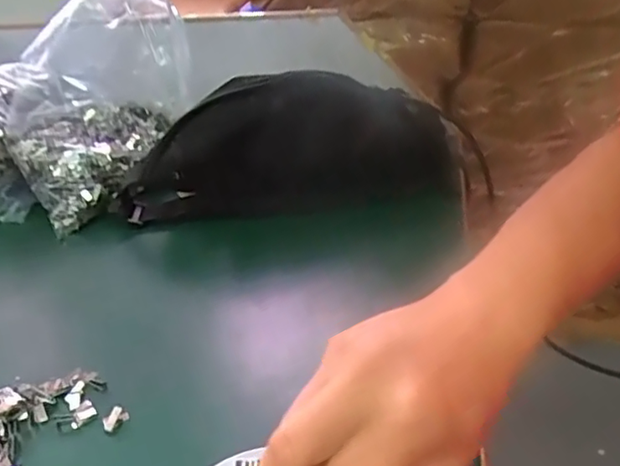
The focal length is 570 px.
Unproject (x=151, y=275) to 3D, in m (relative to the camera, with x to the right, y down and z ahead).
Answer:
(-0.145, 0.039, 0.524)

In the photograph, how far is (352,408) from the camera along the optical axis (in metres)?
0.227

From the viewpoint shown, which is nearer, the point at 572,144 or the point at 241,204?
the point at 241,204

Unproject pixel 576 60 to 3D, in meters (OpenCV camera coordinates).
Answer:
(0.561, -0.362, 1.206)

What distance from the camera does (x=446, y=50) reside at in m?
1.249

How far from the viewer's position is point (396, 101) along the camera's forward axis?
0.539 m

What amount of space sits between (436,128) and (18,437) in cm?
45.0

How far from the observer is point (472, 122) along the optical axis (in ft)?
4.232

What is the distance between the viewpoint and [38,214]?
53.4 cm

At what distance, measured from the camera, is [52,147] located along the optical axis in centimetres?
52.3

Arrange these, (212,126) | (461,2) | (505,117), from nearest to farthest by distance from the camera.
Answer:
(212,126), (461,2), (505,117)

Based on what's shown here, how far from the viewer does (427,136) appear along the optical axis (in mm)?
579

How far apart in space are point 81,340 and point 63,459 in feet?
0.743

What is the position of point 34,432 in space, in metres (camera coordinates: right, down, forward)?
(-0.160, 0.116, 0.333)

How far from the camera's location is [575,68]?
1215 mm

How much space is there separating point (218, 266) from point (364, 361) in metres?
0.332

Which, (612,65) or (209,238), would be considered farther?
(612,65)

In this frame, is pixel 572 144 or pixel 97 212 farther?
pixel 572 144

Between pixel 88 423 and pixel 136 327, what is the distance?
0.703 ft

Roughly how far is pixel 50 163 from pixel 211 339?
22.9 cm

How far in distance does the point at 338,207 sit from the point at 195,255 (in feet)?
0.482

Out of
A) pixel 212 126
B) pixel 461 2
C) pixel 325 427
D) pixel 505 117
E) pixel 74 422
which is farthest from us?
pixel 505 117

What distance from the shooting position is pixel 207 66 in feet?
2.442
